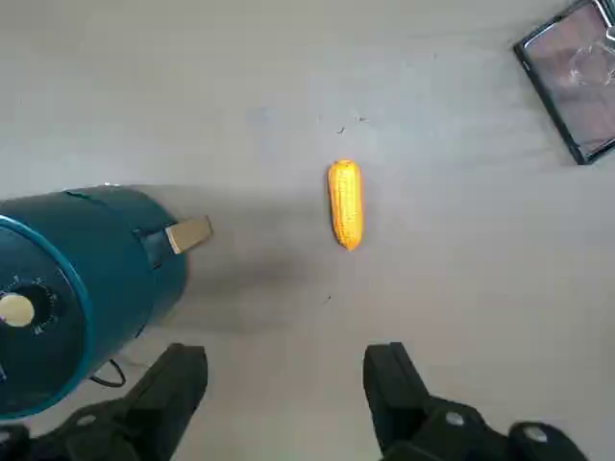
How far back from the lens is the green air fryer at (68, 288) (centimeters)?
35.5
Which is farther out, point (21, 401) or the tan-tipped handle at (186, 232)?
tan-tipped handle at (186, 232)
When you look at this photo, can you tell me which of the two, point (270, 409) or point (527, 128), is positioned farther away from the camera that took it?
point (270, 409)
